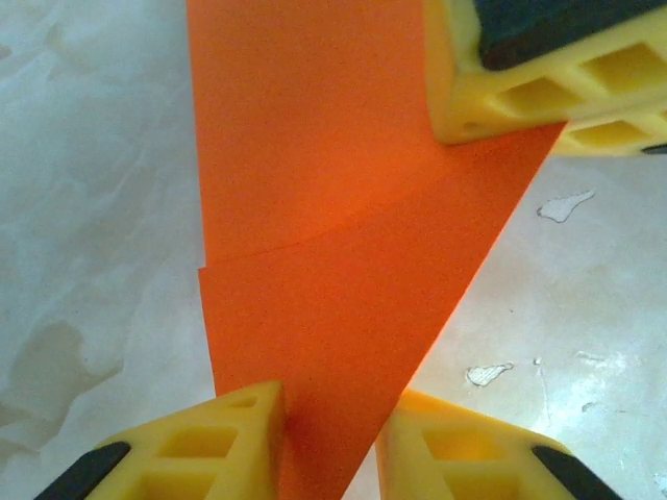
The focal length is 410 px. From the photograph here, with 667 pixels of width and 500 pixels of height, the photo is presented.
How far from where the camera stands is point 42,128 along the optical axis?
131mm

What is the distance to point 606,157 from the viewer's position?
4.63 inches

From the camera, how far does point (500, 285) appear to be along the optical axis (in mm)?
116

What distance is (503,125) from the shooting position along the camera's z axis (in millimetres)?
68

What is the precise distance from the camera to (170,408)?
11.8 cm

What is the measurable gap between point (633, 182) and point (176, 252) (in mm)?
135

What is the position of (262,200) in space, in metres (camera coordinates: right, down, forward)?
(-0.018, -0.015, 0.117)

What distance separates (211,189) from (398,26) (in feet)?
0.229

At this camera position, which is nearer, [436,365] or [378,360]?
[378,360]

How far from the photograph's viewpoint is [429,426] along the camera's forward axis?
70mm

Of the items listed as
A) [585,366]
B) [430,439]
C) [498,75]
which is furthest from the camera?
[585,366]

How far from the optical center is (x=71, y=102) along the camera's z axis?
0.431 ft

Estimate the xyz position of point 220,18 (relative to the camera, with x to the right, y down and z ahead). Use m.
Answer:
(-0.034, -0.074, 0.128)

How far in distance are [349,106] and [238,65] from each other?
0.127 ft

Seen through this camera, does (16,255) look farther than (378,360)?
Yes

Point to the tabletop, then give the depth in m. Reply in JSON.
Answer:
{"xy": [563, 205], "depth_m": 0.117}

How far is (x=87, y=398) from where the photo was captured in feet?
0.395

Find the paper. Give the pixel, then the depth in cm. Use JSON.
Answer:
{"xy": [334, 208], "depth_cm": 11.0}

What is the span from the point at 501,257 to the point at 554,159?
0.109 ft
